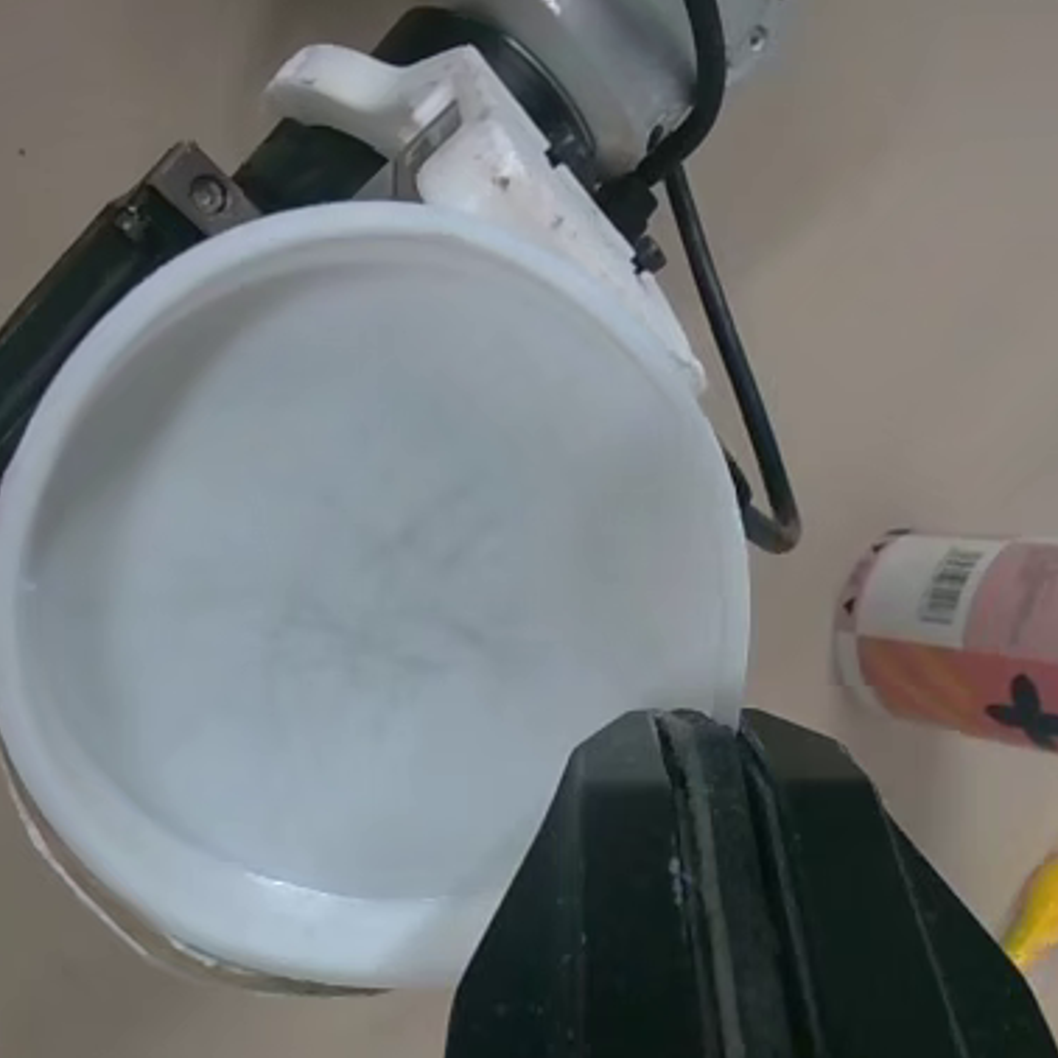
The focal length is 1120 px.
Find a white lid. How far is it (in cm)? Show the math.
Location: (368, 513)
Endpoints: (67, 846), (633, 320)
Size in the image = sqrt((633 - 67)^2 + (846 - 320)^2) = 773 px
Physical size: about 6.5 cm
Depth = focal length * physical size / size in the image = 1120 * 6.5 / 773 = 9.4 cm
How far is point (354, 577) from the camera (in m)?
0.105
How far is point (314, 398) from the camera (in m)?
0.096
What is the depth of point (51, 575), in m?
0.090
